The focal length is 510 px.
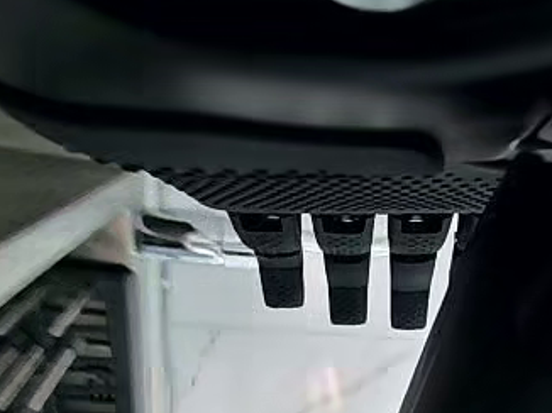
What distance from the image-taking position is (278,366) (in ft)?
2.072

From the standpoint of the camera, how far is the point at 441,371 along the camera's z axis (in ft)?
0.207

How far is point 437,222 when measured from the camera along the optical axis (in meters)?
0.137

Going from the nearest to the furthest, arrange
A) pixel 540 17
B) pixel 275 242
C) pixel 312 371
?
pixel 540 17 < pixel 275 242 < pixel 312 371

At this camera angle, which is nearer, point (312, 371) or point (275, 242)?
point (275, 242)

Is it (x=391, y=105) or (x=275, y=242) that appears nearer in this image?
(x=391, y=105)

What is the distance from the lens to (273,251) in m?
0.142

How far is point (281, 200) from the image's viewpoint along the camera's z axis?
102 millimetres

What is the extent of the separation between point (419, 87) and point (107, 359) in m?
0.481

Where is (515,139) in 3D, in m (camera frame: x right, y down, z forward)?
(0.028, -0.008, 0.059)

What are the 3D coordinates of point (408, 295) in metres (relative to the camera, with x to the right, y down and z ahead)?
(0.047, 0.031, 0.176)

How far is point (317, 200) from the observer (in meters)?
0.101

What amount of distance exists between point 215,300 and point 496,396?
58.5cm

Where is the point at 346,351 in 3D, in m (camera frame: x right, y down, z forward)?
(0.084, 0.178, 0.612)

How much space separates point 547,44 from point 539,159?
12mm

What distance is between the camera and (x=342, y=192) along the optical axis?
9.8 centimetres

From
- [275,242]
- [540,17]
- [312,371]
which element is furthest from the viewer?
[312,371]

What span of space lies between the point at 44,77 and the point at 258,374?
61.5 cm

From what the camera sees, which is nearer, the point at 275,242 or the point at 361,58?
the point at 361,58

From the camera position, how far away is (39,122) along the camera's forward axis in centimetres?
7.1

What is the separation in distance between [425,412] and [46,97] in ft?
0.197

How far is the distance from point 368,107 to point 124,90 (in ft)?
0.089

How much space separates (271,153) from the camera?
2.74 inches
